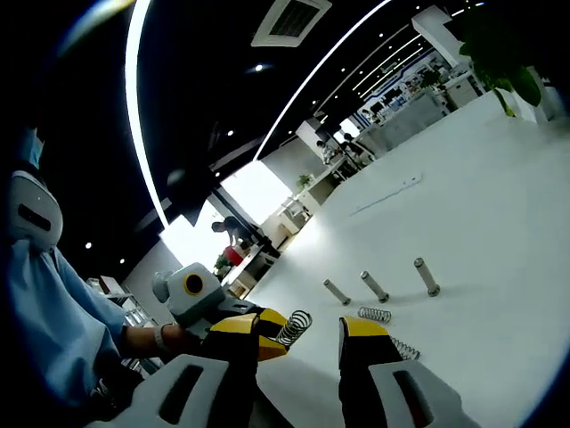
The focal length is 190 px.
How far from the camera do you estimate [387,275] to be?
0.895 ft

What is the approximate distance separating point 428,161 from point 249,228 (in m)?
0.997

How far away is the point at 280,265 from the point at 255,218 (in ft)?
13.145

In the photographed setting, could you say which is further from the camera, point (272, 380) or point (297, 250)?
point (297, 250)

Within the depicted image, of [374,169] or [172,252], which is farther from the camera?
[172,252]

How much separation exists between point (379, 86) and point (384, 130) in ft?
16.715

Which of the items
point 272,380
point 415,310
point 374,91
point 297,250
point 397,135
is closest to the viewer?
point 415,310

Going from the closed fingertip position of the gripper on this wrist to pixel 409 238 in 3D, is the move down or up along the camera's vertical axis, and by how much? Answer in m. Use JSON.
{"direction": "up", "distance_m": 0.040}

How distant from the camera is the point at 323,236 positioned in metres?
0.686

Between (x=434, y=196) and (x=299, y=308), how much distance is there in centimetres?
38.7

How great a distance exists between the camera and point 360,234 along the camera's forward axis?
473 millimetres

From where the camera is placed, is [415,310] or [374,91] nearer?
[415,310]

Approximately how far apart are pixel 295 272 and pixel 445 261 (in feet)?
1.579

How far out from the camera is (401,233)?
33.0 centimetres

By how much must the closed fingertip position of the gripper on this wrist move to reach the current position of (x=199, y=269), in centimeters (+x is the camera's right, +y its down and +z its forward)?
(-12.0, -0.8, 8.4)

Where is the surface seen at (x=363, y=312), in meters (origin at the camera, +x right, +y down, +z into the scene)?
(0.103, 0.125, 0.242)

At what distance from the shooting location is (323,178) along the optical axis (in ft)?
12.773

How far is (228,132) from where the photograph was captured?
3.412 meters

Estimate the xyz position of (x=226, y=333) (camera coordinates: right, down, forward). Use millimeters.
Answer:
(-33, 53, 79)

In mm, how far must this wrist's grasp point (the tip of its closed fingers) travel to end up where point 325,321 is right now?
209

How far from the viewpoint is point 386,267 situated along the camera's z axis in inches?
11.51

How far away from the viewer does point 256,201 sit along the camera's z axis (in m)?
4.789

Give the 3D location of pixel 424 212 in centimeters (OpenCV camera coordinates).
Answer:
(26.1, -2.8, 31.0)

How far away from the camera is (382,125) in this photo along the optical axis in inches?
36.11

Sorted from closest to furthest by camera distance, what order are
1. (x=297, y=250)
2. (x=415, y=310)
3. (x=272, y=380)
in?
(x=415, y=310)
(x=272, y=380)
(x=297, y=250)

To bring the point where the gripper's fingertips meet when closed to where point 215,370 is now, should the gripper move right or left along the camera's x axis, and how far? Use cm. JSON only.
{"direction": "left", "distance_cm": 3.2}

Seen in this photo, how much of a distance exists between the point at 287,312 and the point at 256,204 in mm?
4512
